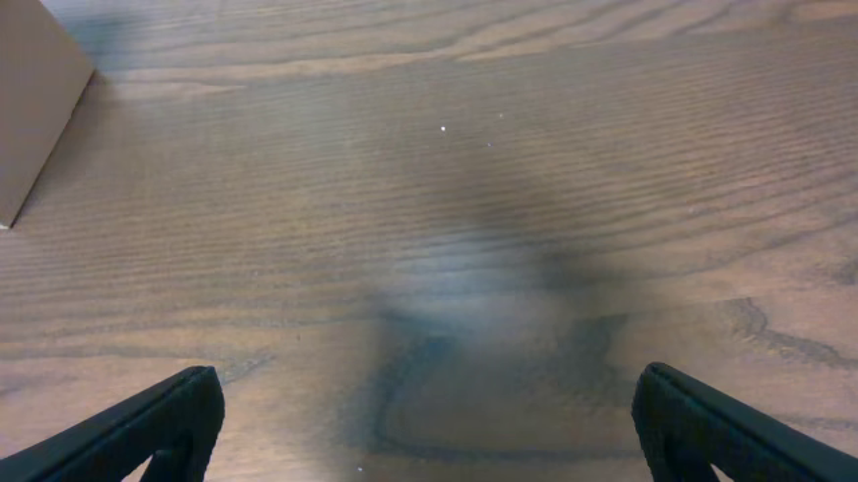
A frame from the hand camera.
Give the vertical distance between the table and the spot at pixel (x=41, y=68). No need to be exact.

approximately 30 millimeters

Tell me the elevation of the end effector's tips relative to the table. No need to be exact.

approximately 89 millimeters

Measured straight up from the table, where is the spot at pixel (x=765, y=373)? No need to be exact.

approximately 0 millimeters

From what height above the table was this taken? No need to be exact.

approximately 188 millimeters

